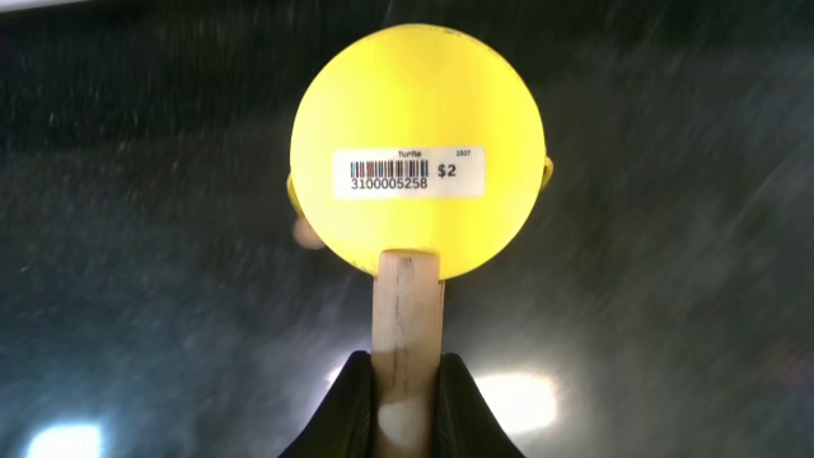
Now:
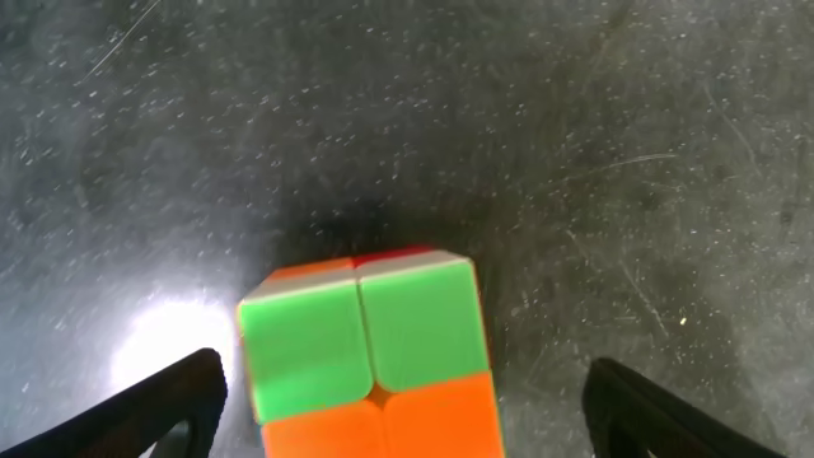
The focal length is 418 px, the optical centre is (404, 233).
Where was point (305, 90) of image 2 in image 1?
out of view
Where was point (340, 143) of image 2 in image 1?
out of view
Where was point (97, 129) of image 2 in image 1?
[720, 270]
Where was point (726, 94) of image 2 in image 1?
out of view
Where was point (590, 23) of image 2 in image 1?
out of view
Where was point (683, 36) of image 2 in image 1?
out of view
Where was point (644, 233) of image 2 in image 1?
out of view
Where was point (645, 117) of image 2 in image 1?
out of view
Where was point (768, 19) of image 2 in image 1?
out of view
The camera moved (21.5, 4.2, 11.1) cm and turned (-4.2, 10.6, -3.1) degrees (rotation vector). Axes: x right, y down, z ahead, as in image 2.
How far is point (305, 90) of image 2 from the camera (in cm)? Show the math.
Same point in image 1: out of view, so can't triangulate
Depth by eye ≈ 13.6 cm
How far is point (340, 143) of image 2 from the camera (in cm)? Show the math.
Same point in image 1: out of view, so can't triangulate
Depth by eye ≈ 13.7 cm
